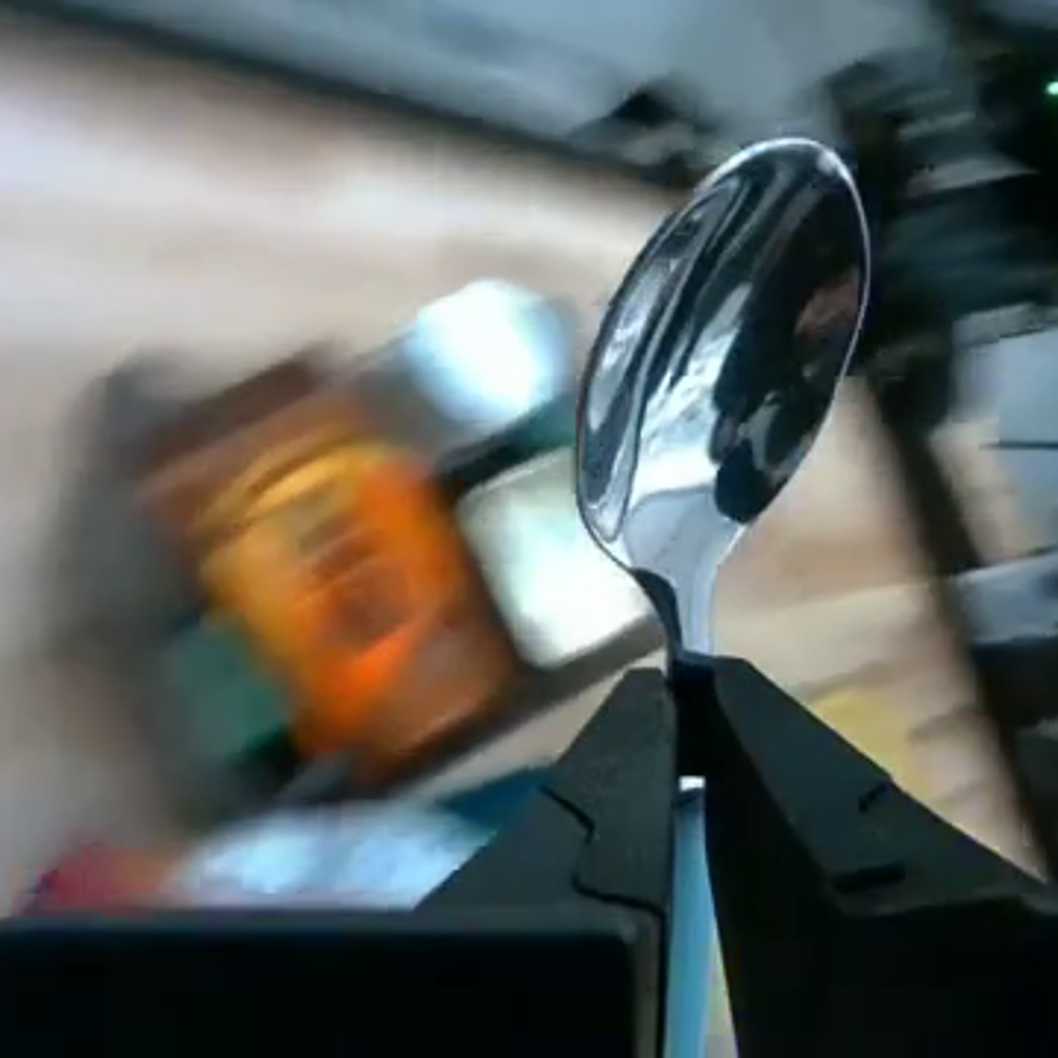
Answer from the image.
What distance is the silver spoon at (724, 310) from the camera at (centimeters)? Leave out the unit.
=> 11.1
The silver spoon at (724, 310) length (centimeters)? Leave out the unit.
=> 5.3
